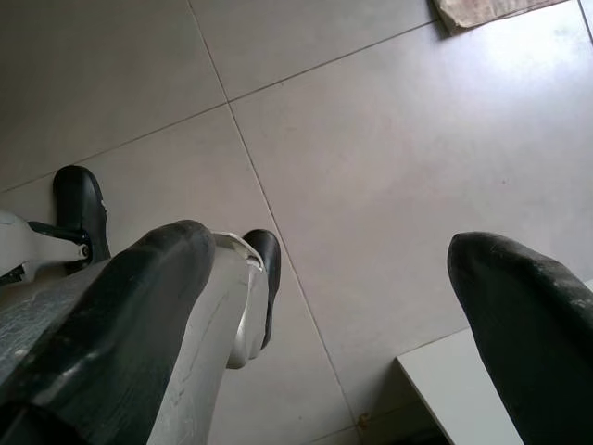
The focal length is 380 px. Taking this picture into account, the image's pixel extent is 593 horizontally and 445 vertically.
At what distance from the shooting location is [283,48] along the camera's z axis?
60.5cm

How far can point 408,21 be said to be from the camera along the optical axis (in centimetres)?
60.2

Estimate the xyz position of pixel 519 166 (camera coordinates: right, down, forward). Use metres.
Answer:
(0.372, -0.088, 0.617)

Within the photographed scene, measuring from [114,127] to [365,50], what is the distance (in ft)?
1.412

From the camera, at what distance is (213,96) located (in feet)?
2.003

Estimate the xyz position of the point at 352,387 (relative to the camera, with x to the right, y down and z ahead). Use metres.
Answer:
(0.098, 0.290, 0.641)

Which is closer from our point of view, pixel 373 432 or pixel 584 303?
pixel 584 303

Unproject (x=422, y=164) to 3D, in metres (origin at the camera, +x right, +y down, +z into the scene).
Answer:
(0.210, -0.091, 0.616)

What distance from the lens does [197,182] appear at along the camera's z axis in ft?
2.030

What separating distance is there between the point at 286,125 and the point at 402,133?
19.1 centimetres

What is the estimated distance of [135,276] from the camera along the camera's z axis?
66 millimetres

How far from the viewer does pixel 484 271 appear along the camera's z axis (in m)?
0.084

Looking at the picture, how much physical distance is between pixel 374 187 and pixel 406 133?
0.338 ft

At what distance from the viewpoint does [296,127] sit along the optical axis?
0.613 meters

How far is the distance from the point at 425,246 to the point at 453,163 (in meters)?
0.144

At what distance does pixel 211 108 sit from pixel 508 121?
19.26 inches

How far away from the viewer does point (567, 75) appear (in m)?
0.610

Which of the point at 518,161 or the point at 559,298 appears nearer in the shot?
the point at 559,298

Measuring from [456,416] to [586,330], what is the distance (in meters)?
0.472

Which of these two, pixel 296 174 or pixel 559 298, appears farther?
pixel 296 174

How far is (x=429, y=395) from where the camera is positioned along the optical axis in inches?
20.12
